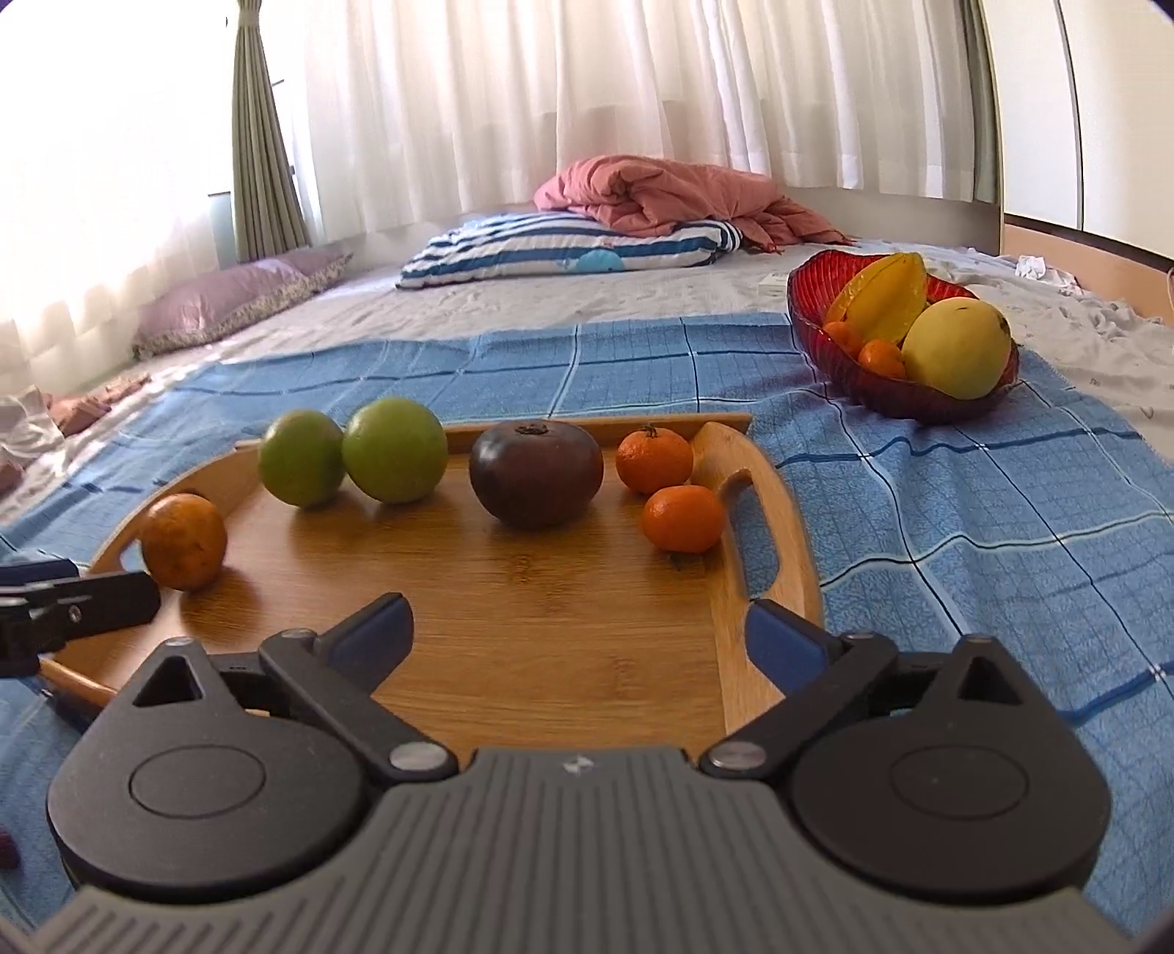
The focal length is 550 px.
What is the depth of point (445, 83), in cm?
130.6
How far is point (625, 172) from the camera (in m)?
0.931
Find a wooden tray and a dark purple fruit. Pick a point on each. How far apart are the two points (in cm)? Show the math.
Wooden tray: at (569, 637), depth ≈ 20.7 cm
Dark purple fruit: at (536, 475), depth ≈ 25.2 cm
Offset in the image plane ≈ 6.5 cm
Depth offset = 25.2 − 20.7 = 4.5 cm
Distance = √(offset in the image plane² + depth offset²) = √(6.5² + 4.5²) = 7.9 cm
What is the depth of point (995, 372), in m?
0.305
